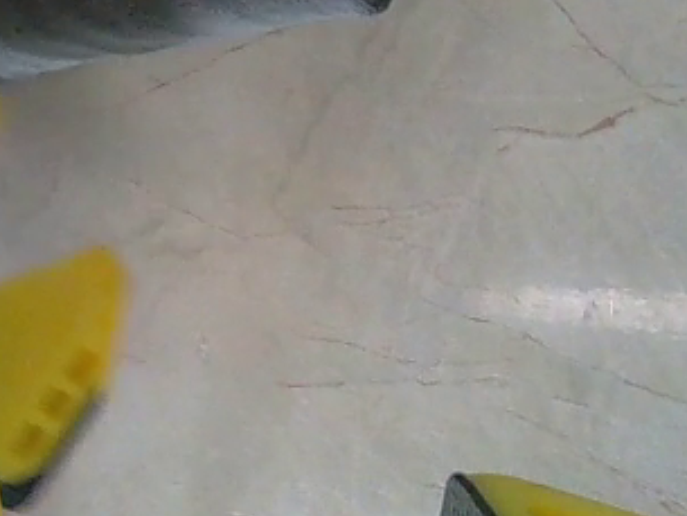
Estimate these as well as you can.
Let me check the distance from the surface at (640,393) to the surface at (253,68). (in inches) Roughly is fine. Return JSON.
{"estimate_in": 5}

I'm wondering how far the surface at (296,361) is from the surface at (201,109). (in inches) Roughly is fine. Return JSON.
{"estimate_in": 3}

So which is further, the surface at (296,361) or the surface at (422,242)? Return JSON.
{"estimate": "surface at (296,361)"}

